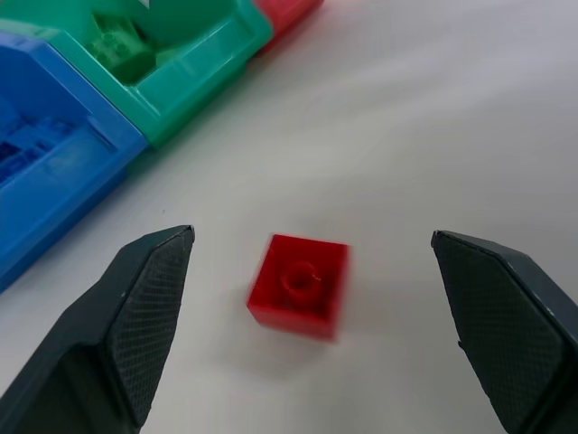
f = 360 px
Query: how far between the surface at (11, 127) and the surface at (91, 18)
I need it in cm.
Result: ~11.1 cm
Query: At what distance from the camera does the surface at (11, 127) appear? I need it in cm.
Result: ~27.5 cm
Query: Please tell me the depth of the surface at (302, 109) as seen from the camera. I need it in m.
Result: ~0.238 m
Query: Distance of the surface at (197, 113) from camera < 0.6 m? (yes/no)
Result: yes
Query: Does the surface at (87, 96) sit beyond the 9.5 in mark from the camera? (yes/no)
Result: no
